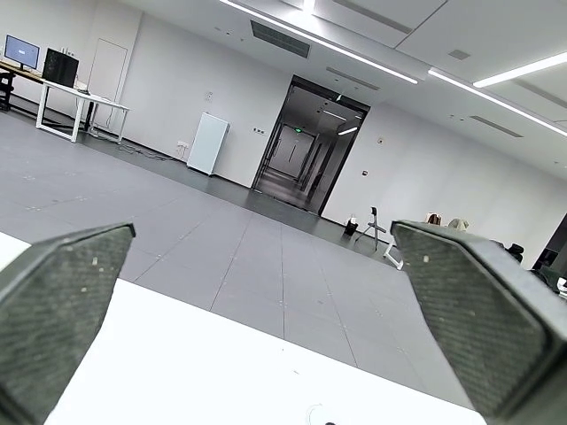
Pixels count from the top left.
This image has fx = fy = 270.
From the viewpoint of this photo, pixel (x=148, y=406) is 297 mm away.
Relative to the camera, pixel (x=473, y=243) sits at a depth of 64 mm.
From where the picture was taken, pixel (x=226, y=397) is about 342 mm away.
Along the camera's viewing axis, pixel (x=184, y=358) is 368 mm out.
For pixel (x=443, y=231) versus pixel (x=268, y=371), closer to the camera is pixel (x=443, y=231).
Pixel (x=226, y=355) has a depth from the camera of 397 mm.
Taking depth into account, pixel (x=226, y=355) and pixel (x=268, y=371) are 68 mm apart.
